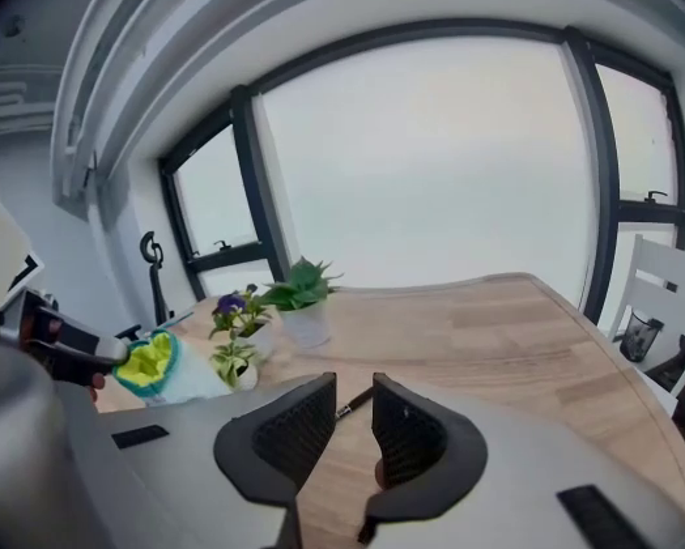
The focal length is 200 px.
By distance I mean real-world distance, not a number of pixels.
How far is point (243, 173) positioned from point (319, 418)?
1128 mm

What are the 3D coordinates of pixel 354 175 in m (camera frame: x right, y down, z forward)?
(0.054, -0.451, 0.847)

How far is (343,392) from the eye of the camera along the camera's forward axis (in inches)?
10.35

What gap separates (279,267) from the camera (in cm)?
102.7

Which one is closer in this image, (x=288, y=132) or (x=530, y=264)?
(x=530, y=264)

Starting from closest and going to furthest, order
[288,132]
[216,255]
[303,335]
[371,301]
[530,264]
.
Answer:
[303,335] < [371,301] < [530,264] < [288,132] < [216,255]

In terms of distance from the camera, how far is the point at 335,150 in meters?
0.831

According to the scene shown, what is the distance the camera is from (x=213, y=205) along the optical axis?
113.0 centimetres

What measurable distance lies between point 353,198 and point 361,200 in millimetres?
39

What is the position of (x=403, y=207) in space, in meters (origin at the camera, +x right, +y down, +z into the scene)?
(0.269, -0.302, 0.832)

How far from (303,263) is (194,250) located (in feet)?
4.660

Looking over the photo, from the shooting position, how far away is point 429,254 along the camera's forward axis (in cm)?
86.7

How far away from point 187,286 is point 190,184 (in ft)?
2.506

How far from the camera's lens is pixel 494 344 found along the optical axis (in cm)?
26.2

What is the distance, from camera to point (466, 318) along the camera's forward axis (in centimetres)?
35.0

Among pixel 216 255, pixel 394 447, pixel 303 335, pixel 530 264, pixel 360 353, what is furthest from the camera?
pixel 216 255

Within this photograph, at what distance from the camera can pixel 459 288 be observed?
46.7 centimetres

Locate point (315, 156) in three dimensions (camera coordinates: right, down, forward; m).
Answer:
(-0.132, -0.567, 0.866)

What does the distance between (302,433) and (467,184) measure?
95.0 centimetres

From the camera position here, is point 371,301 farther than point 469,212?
No

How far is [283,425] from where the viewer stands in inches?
2.52

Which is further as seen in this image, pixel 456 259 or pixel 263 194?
pixel 263 194

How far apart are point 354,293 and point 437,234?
1.668ft
